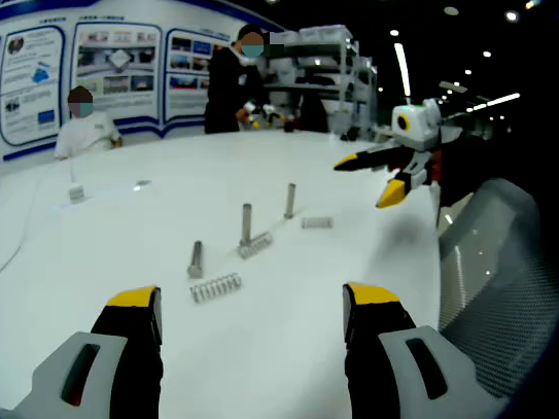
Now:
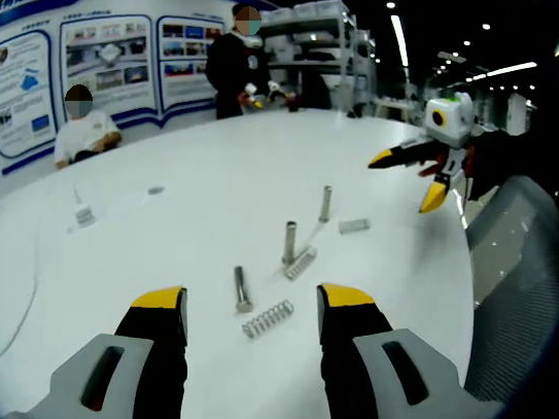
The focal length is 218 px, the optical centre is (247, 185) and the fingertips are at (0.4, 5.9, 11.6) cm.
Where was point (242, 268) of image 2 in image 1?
[202, 243]
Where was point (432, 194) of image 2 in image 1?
[390, 189]
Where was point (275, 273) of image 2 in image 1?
[230, 251]
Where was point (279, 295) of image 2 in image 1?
[229, 269]
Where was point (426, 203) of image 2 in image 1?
[383, 197]
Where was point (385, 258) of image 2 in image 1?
[343, 251]
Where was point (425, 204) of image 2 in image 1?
[382, 198]
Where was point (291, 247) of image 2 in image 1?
[248, 231]
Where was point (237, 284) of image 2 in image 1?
[194, 255]
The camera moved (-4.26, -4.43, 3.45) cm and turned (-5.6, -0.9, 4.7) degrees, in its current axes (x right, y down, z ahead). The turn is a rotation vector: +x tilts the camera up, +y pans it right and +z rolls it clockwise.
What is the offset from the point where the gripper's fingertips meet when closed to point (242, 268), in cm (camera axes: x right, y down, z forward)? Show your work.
Match in image 1: (202, 243)
Lens distortion: small
Without the rotation = (202, 243) rotated by (5.6, 0.9, -4.7) degrees = (210, 224)
Shift in y = 224 - 268 = -44 px
Pixels from centre = 224 - 185 = 39 px
Depth = (focal length × move down - pixels from centre × move ahead) / shift = (218 × (-4.43) - 39 × 3.45) / (-44) = (-965.74 - 134.55) / (-44) = -1100.29 / (-44) = 25.0 cm
Right of the camera ≈ -0.6 cm
Down from the camera ≈ 10.0 cm
From the fingertips = (right, down, depth) - fingertips = (-0.6, 10.0, 25.0) - (0.4, 5.9, 11.6) = (-1.0, 4.1, 13.4) cm
Between the fingers? no
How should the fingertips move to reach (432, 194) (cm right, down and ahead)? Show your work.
Match in image 1: (390, 189)
Lens distortion: too large to triangulate
Estimated depth ≈ 19.6 cm
Right of the camera ≈ 22.7 cm
Down from the camera ≈ 1.0 cm
From the fingertips = (right, down, depth) - fingertips = (22.7, 1.0, 19.6) - (0.4, 5.9, 11.6) = (22.3, -4.9, 8.0) cm
Between the fingers? no
